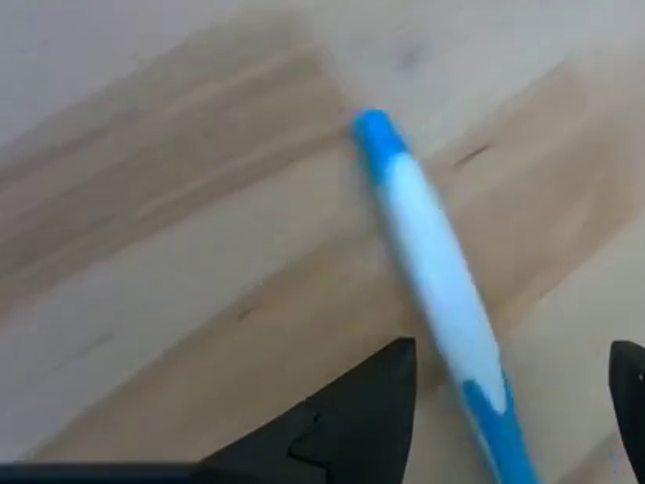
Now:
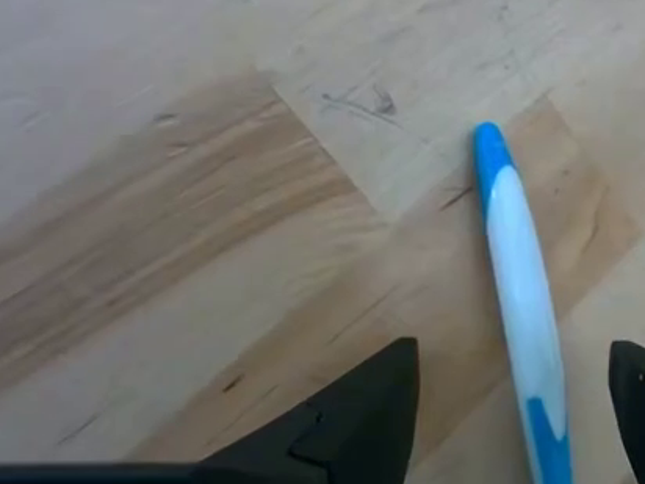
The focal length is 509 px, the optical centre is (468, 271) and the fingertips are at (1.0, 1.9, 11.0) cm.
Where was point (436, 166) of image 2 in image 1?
[451, 124]
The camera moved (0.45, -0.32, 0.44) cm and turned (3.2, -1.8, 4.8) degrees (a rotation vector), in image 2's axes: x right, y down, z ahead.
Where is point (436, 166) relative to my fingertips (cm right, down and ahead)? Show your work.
In image 1: (451, 124)
Lens distortion: small
Corrected for the turn = (451, 124) rotated by (-3.2, 1.8, -4.8) degrees = (456, 156)
Disparity in x = 456 − 436 = 20 px
Pixels from centre = 456 − 468 = -12 px
Depth = (focal length × move right − pixels from centre × move ahead) ÷ disparity = (509 × 0.45 − (-12) × 0.44) ÷ 20 = (229.05 − (-5.28)) ÷ 20 = 234.33 ÷ 20 = 11.7 cm
Right of the camera = (x − centre x) × depth ÷ focal length = (436 − 468) × 11.7 ÷ 509 = -0.7 cm
Down from the camera = (y − centre y) × depth ÷ focal length = (166 − 271) × 11.7 ÷ 509 = -2.4 cm
Offset = (right, down, depth) − fingertips = (-0.7, -2.4, 11.7) − (1.0, 1.9, 11.0) = (-1.7, -4.3, 0.7) cm
Between the fingers? no
